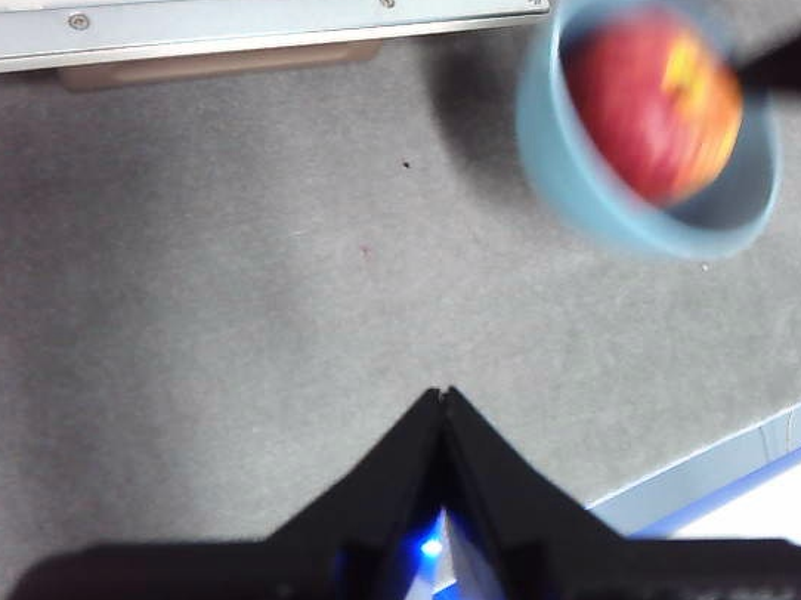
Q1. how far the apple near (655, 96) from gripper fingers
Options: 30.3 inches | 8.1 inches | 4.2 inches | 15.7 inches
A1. 8.1 inches

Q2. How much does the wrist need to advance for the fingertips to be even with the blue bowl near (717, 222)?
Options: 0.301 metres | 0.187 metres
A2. 0.187 metres

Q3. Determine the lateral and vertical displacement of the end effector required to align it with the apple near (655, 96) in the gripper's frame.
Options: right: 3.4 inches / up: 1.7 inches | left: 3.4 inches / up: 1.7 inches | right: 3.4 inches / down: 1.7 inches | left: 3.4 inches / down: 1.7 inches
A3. right: 3.4 inches / up: 1.7 inches

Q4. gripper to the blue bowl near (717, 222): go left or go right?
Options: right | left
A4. right

